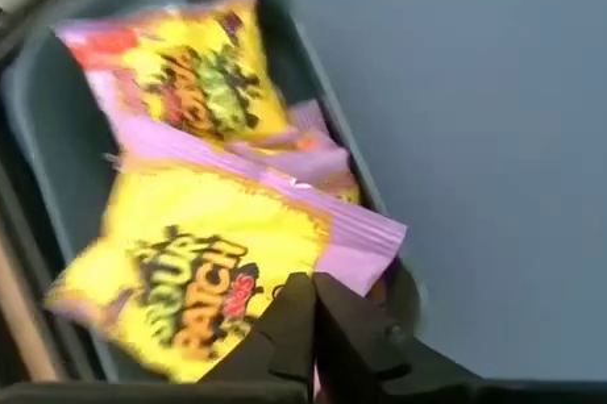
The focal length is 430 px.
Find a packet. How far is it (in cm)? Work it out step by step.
Pixel: (170, 61)
Edges: (95, 95), (265, 58)
Size in pixels = sqrt((265 - 95)^2 + (95 - 58)^2) = 174 px
Physical size ≈ 5.9 cm
Depth = focal length * physical size / size in pixels = 430 * 5.9 / 174 = 14.6 cm
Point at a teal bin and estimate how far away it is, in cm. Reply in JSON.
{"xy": [57, 120], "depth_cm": 15.9}
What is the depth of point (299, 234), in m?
0.13
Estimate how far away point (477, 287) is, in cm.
16.4
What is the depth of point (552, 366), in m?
0.16
